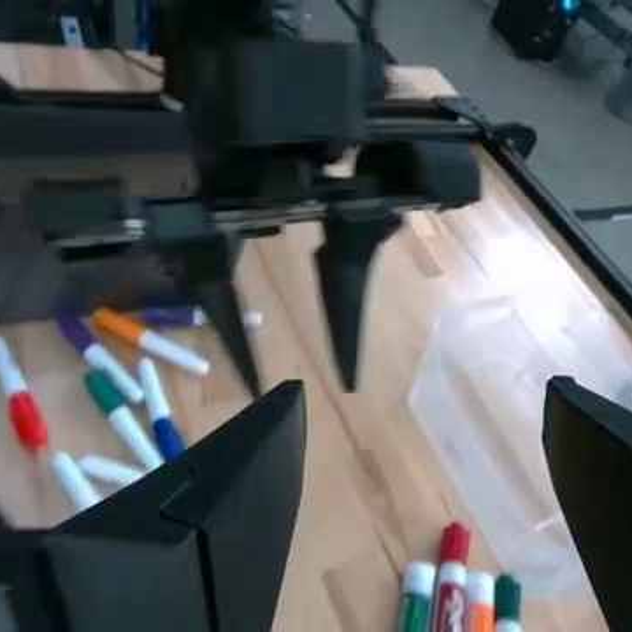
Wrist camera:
left or right from the fingertips to the red marker seen at (457, 576): right
forward distance from the fingertips along the gripper's pointing direction to the red marker seen at (457, 576): 6.7 inches
wrist frame vert delta from the gripper's centerline to the green marker seen at (422, 571): down by 8.2 inches
fingertip advance needed to reach the green marker seen at (422, 571): 6.6 inches
